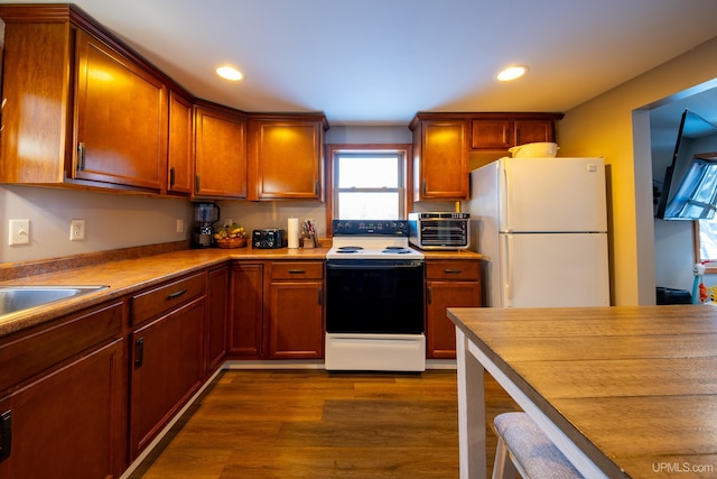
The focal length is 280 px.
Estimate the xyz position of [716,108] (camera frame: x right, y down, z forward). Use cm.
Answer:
(294, -108, 227)

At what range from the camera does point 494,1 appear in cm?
126

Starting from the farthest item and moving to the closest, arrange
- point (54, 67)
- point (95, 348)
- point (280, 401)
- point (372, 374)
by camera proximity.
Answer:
point (372, 374)
point (280, 401)
point (54, 67)
point (95, 348)

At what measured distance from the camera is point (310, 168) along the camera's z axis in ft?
8.18

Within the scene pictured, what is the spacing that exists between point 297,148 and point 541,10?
73.1 inches

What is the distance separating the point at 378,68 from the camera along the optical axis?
70.7 inches

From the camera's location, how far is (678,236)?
2.90 metres

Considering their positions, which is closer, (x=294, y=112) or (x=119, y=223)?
(x=119, y=223)

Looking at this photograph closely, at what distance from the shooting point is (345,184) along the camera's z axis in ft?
9.46

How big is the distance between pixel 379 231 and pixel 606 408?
2.19m

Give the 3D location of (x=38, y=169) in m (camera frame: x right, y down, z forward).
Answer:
(-1.45, -0.32, 1.25)

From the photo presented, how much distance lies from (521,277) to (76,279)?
2552 millimetres

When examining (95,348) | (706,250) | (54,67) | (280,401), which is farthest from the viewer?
(706,250)

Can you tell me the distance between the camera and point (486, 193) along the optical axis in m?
2.22

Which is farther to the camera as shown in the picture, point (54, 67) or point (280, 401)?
point (280, 401)

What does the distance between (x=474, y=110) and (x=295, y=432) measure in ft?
9.00

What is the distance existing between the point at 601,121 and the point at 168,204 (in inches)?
138

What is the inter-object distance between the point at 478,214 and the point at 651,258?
1.13m

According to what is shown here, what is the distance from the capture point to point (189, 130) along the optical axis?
2.13 m

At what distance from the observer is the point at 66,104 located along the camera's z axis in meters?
1.27

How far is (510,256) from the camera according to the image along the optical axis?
197cm

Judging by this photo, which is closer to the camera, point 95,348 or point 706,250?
point 95,348

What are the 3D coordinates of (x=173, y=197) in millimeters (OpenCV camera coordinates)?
(-1474, -329, 2197)
